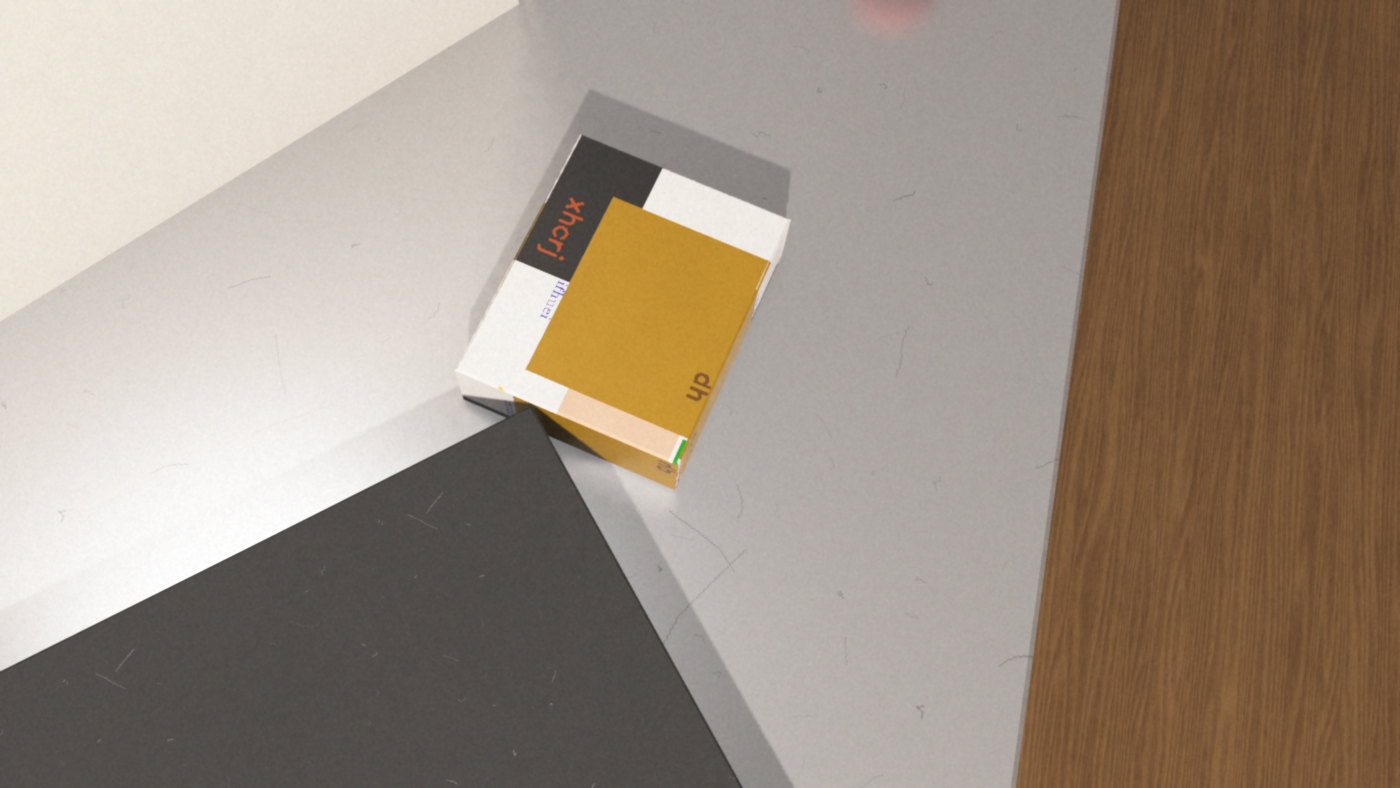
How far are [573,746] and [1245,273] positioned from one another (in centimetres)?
133.5

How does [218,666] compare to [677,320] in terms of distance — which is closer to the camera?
[218,666]

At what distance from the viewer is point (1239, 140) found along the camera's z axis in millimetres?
1605

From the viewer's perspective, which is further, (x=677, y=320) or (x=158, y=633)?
(x=677, y=320)

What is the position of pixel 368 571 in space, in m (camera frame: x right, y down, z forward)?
(-0.096, 0.051, 0.407)

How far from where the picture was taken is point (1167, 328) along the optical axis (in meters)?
1.518

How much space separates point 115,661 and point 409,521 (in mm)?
89

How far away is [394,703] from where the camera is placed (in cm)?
39.5

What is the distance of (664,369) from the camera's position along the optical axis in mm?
435

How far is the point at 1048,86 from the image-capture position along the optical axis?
511mm

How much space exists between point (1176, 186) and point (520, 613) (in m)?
1.344

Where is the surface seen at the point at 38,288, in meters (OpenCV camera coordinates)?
(-0.214, -0.034, 0.457)

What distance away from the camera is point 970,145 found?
0.501 meters

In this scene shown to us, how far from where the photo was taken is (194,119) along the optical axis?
0.442 metres

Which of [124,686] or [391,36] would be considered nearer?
[124,686]

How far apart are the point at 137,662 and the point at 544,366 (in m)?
0.143

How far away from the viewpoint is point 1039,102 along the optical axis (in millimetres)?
508

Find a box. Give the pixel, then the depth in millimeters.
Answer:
(624,310), 441 millimeters
